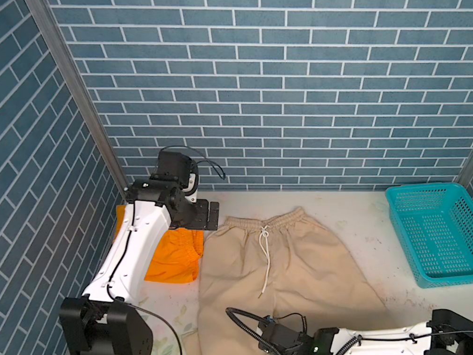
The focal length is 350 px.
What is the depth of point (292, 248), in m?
1.053
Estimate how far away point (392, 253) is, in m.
1.085
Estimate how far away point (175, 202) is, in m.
0.607
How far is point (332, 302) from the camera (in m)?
0.935
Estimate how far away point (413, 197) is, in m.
1.147
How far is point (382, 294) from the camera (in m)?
0.986
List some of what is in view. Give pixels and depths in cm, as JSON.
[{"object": "teal plastic basket", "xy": [445, 243], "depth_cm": 110.7}]
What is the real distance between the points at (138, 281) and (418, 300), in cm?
76.6
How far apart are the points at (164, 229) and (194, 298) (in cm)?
43.9
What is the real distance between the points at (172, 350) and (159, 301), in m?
0.155
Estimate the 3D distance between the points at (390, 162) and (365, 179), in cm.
10.5
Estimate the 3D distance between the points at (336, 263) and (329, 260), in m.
0.024
